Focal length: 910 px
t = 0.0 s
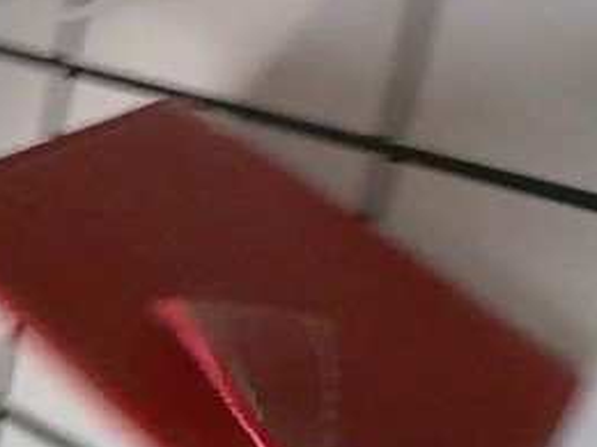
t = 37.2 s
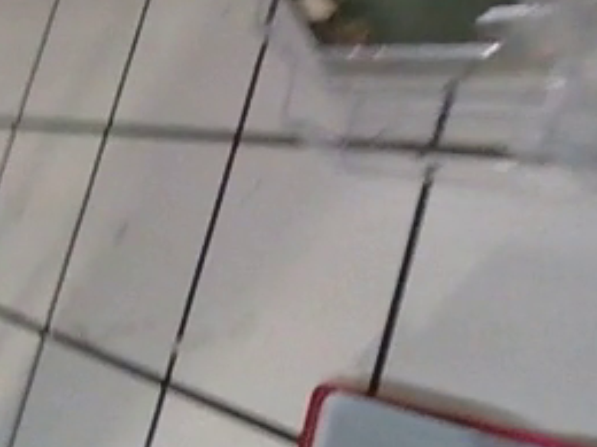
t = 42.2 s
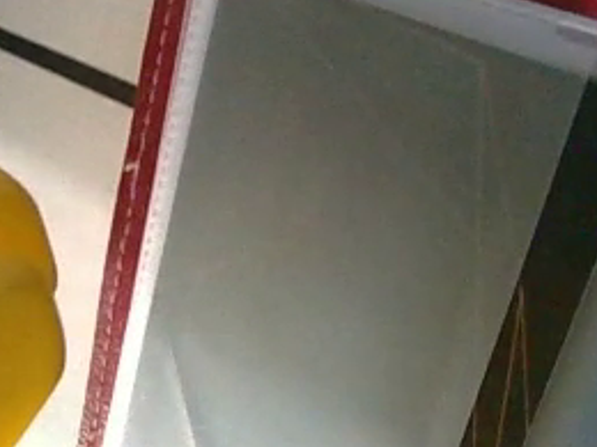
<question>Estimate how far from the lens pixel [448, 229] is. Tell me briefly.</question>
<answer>About 0.104 m from the camera.</answer>
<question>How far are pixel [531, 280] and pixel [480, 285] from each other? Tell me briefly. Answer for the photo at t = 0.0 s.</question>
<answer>Straight line: 0.011 m.</answer>
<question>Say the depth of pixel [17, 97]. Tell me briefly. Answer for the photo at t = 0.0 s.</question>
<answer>Depth: 0.256 m.</answer>
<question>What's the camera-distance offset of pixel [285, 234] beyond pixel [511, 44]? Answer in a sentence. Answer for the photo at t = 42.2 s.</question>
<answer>Depth difference is 0.020 m.</answer>
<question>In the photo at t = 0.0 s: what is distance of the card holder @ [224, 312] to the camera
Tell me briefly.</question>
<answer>Looks like 0.141 m.</answer>
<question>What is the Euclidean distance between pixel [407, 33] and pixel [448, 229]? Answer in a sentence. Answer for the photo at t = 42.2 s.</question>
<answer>It's about 0.023 m.</answer>
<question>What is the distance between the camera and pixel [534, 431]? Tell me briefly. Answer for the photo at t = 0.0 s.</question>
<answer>Around 0.154 m.</answer>
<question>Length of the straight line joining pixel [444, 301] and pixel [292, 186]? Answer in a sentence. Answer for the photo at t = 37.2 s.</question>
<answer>My estimate is 0.083 m.</answer>
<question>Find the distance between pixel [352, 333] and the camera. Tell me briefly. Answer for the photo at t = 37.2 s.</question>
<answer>Roughly 0.291 m from the viewpoint.</answer>
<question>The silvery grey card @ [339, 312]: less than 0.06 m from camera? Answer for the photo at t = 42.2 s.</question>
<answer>no</answer>
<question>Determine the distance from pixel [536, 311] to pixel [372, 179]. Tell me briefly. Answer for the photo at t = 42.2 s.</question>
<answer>roughly 0.025 m</answer>
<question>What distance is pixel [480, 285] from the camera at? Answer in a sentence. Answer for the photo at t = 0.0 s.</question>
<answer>The camera is 0.190 m from pixel [480, 285].</answer>
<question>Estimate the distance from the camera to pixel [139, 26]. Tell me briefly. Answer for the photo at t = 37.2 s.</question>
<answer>Estimated at 0.441 m.</answer>
